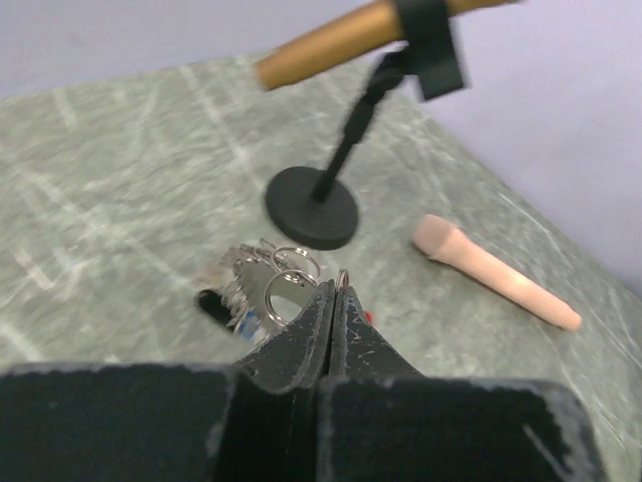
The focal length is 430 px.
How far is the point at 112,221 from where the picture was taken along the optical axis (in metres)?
0.388

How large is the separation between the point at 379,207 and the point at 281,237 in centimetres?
14.6

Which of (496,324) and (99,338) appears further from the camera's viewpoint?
(496,324)

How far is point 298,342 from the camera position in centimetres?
9.2

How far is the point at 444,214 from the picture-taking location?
571 millimetres

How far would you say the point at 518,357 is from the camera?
18.18 inches

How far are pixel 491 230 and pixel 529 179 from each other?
18.2 cm

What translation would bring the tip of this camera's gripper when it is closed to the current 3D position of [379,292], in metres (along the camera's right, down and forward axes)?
(0.056, 0.035, 0.299)

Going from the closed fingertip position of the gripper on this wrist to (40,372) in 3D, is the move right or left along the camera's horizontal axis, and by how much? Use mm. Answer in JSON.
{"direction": "left", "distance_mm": 29}

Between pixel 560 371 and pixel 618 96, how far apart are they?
391 mm

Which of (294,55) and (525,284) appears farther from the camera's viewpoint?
(525,284)

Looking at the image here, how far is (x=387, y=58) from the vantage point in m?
0.343

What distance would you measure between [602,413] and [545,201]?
1.175ft

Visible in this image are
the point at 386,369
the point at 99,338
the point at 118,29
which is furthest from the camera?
the point at 118,29

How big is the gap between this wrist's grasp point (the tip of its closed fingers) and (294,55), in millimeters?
249

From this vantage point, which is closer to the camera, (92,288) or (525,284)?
(92,288)

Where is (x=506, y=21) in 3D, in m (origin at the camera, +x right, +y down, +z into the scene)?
(0.275, -0.326, 0.620)

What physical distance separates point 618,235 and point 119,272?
70.1 centimetres

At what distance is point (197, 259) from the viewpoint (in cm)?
39.5

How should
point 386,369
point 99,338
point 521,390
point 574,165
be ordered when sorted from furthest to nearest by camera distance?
point 574,165 → point 99,338 → point 386,369 → point 521,390

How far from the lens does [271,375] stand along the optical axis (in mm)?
75

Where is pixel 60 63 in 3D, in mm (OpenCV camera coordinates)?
(-255, -175, 446)

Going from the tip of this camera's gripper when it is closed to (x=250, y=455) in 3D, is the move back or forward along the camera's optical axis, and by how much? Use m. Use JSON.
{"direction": "back", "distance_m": 0.107}

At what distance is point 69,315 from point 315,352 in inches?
11.94

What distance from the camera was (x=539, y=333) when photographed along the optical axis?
498mm

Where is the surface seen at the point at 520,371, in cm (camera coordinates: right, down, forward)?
(21.6, 14.1, 45.1)

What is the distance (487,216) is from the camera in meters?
0.608
